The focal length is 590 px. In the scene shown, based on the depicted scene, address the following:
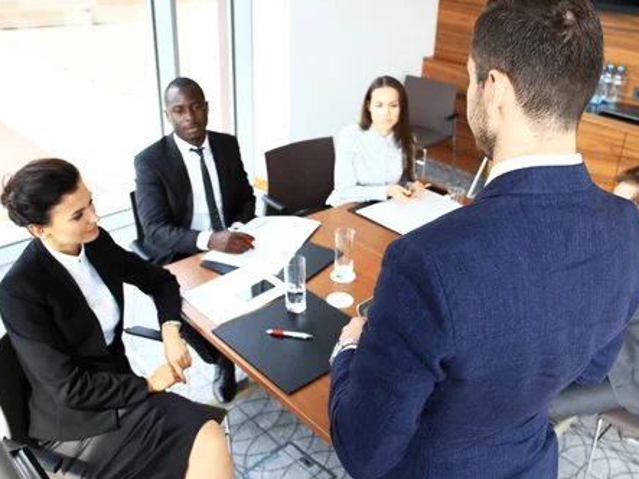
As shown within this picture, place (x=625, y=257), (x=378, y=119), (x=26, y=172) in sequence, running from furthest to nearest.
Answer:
1. (x=378, y=119)
2. (x=26, y=172)
3. (x=625, y=257)

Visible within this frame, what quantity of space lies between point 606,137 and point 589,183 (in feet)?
11.4

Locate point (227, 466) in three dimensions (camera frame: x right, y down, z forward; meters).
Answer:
(-0.28, 0.70, 1.80)

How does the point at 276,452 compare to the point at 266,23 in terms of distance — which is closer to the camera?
the point at 276,452

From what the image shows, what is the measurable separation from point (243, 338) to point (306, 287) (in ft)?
1.19

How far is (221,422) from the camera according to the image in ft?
6.39

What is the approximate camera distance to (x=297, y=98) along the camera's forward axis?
179 inches

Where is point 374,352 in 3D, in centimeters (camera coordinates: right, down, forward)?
(9, 19, 99)

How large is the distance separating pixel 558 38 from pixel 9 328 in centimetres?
155

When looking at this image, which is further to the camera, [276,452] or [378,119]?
[378,119]

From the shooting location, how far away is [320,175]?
133 inches

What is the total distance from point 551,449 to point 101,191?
399 cm

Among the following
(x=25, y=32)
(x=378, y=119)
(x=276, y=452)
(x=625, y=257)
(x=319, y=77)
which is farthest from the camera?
(x=319, y=77)

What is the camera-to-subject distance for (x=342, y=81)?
15.9 ft

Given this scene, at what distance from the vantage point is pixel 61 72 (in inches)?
169

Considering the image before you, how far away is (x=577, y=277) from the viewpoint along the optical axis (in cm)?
96

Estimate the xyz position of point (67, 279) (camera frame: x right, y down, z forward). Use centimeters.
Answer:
(-76, 12, 177)

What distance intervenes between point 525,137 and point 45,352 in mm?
1405

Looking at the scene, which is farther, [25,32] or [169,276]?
[25,32]

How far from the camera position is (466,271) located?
2.89ft

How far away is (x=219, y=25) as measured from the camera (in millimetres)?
4584

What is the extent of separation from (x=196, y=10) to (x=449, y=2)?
2235 mm

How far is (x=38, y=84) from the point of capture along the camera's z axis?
4.29 m
